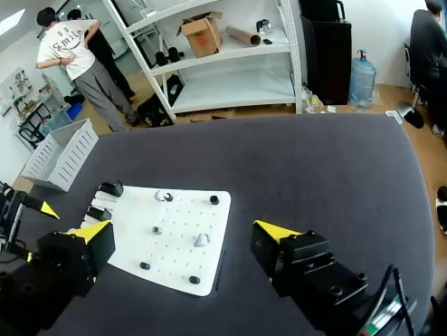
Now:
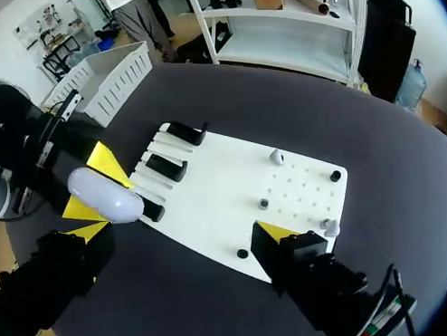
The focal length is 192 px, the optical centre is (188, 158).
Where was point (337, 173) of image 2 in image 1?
[215, 197]
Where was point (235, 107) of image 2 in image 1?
[147, 163]
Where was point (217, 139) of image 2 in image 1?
[133, 190]
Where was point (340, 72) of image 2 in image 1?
[287, 94]
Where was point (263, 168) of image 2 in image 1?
[160, 204]
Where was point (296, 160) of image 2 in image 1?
[183, 195]
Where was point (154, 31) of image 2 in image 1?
[113, 94]
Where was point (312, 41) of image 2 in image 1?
[258, 72]
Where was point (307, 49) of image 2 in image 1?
[253, 82]
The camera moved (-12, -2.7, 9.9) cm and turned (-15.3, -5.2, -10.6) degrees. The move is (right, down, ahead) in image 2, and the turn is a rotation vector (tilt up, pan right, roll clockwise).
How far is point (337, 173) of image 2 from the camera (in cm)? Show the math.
Match in image 1: (215, 197)
Lens distortion: too large to triangulate
Estimated depth ≈ 18.0 cm
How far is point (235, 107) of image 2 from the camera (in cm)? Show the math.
Match in image 1: (147, 163)
Lens distortion: small
Corrected for the turn = (147, 163) rotated by (15.3, 5.2, 10.6) degrees = (168, 105)
Parallax in x = 168 − 235 = -67 px
Pixels from centre = 168 − 188 = -20 px
Depth = (focal length × move right − pixels from centre × move ahead) / parallax = (192 × (-12) − (-20) × 9.9) / (-67) = (-2304 − (-198)) / (-67) = -2106 / (-67) = 31.4 cm
